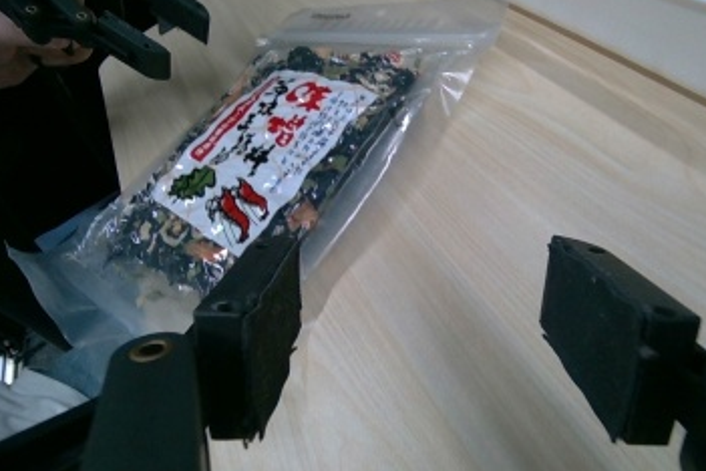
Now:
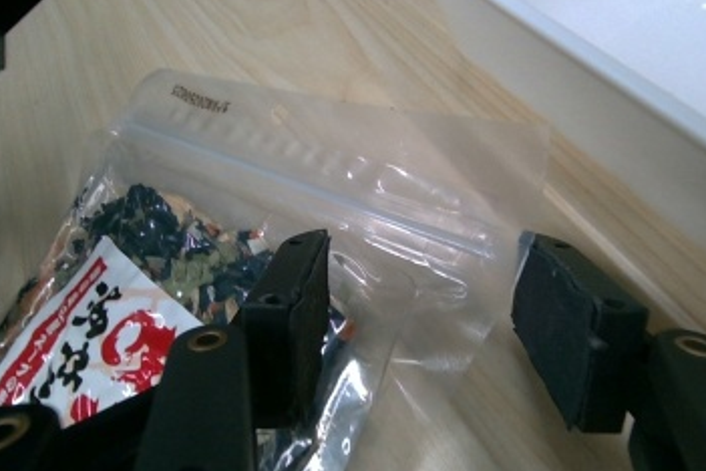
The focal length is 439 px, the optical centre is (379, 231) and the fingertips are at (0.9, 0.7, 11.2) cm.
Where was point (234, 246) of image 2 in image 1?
[358, 59]
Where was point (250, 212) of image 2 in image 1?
[366, 47]
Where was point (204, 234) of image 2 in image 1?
[340, 57]
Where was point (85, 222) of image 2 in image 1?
[258, 71]
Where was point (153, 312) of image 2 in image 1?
[315, 82]
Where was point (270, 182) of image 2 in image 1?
[376, 39]
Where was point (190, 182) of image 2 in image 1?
[328, 44]
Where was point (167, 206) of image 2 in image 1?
[314, 54]
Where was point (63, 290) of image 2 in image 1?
[251, 91]
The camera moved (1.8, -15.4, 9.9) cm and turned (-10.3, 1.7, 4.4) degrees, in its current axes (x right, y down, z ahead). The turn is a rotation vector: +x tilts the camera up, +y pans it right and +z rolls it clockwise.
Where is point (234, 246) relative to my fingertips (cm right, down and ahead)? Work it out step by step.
Match in image 1: (358, 59)
Lens distortion: small
Without the rotation = (358, 59) rotated by (10.3, -1.7, -4.4) degrees = (325, -38)
Disparity in y = -38 − 246 = -284 px
Pixels from centre = -38 − 231 = -269 px
Depth = (focal length × move down − pixels from centre × move ahead) ÷ disparity = (439 × (-15.4) − (-269) × 9.9) ÷ (-284) = (-6760.6 − (-2663.1)) ÷ (-284) = -4097.5 ÷ (-284) = 14.4 cm
Right of the camera = (x − centre x) × depth ÷ focal length = (234 − 379) × 14.4 ÷ 439 = -4.8 cm
Down from the camera = (y − centre y) × depth ÷ focal length = (246 − 231) × 14.4 ÷ 439 = 0.5 cm
Offset = (right, down, depth) − fingertips = (-4.8, 0.5, 14.4) − (0.9, 0.7, 11.2) = (-5.7, -0.2, 3.2) cm
Is that point where the fingertips would close? no
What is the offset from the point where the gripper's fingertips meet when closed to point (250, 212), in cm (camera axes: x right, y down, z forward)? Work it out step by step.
Match in image 1: (366, 47)
Lens distortion: small
Without the rotation = (366, 47) rotated by (10.3, -1.7, -4.4) degrees = (332, -53)
Disparity in y = -53 − 212 = -265 px
Pixels from centre = -53 − 231 = -284 px
Depth = (focal length × move down − pixels from centre × move ahead) ÷ disparity = (439 × (-15.4) − (-284) × 9.9) ÷ (-265) = (-6760.6 − (-2811.6)) ÷ (-265) = -3949 ÷ (-265) = 14.9 cm
Right of the camera = (x − centre x) × depth ÷ focal length = (250 − 379) × 14.9 ÷ 439 = -4.4 cm
Down from the camera = (y − centre y) × depth ÷ focal length = (212 − 231) × 14.9 ÷ 439 = -0.6 cm
Offset = (right, down, depth) − fingertips = (-4.4, -0.6, 14.9) − (0.9, 0.7, 11.2) = (-5.3, -1.3, 3.7) cm
Is that point where the fingertips would close? no
